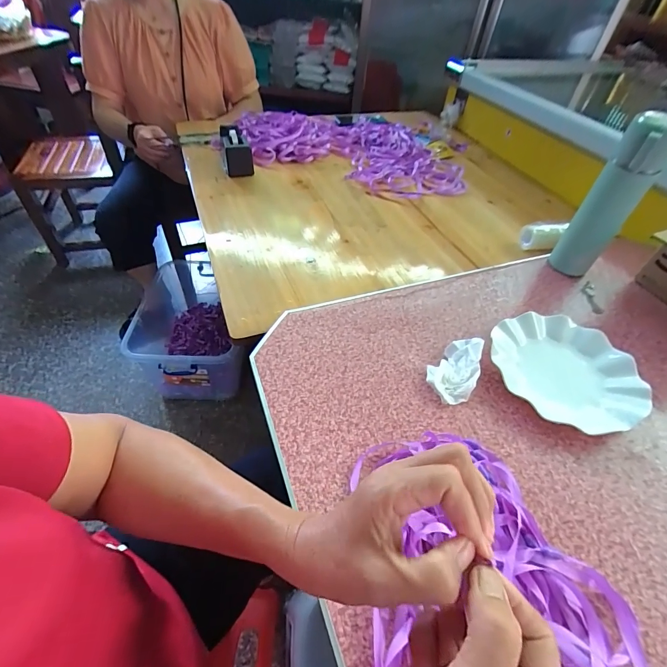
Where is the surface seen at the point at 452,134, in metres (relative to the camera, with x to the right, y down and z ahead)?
(0.360, -0.601, 1.080)

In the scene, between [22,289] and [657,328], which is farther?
[22,289]

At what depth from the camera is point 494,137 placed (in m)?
0.987

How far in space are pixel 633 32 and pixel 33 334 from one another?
2.813 metres

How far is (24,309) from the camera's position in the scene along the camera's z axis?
141.7 centimetres

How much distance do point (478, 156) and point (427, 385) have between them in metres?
0.849

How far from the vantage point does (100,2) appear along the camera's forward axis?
1002mm

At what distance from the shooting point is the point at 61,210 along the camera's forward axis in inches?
67.96

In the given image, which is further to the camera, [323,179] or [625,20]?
[625,20]

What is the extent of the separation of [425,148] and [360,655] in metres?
1.012

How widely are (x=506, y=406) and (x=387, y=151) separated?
73.4cm

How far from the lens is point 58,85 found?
1.767 meters

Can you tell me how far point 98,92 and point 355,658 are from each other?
142.4 centimetres

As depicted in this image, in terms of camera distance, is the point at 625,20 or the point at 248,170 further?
the point at 625,20

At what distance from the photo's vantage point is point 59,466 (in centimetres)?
24.6

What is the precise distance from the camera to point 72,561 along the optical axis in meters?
0.207

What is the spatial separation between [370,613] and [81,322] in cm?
152.1

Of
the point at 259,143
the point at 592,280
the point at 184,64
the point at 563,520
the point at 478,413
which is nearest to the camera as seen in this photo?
the point at 563,520

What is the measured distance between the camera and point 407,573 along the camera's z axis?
192mm

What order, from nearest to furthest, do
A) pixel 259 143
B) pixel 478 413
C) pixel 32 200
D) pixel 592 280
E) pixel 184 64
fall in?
pixel 478 413, pixel 592 280, pixel 259 143, pixel 184 64, pixel 32 200

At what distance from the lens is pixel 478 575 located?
0.636ft

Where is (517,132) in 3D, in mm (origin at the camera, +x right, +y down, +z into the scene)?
(485, -528, 941)

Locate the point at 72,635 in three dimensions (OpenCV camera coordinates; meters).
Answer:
(-0.141, 0.163, 0.193)
